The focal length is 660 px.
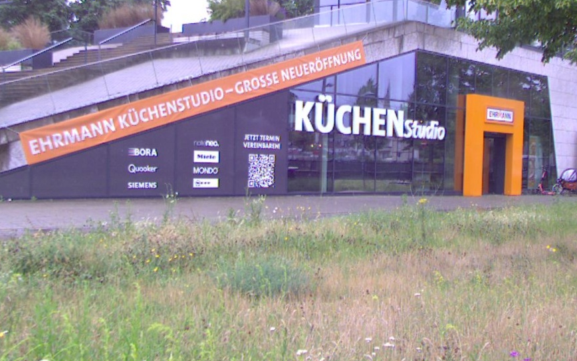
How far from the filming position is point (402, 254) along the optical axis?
27.7ft

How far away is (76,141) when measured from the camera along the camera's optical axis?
16909 millimetres

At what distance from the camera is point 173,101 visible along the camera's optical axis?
18.5 meters

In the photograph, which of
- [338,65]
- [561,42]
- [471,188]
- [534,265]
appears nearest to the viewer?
[534,265]

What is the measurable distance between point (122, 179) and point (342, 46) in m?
8.88

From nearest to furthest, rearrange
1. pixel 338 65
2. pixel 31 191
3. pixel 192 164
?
pixel 31 191, pixel 192 164, pixel 338 65

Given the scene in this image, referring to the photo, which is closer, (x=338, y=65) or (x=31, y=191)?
(x=31, y=191)

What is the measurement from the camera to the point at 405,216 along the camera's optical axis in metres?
12.2

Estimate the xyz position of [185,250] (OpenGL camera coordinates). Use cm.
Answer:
(-122, -79, -775)

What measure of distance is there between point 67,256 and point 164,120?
39.6 feet

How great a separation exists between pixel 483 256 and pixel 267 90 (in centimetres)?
1267

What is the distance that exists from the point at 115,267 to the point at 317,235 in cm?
320

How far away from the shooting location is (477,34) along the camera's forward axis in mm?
10493

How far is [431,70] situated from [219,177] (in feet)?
101

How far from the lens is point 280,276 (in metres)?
6.33

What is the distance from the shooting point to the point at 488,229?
37.8 ft

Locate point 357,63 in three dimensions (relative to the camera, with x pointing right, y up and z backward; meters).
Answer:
(2.36, 3.88, -22.72)

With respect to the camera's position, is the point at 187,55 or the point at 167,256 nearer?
the point at 167,256

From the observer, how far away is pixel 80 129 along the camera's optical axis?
17.0 m

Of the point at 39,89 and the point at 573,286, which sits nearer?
the point at 573,286

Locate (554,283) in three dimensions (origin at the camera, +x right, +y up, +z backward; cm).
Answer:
(260, -97, -647)

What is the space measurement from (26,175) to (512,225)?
1136cm

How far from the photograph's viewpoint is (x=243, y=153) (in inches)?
790
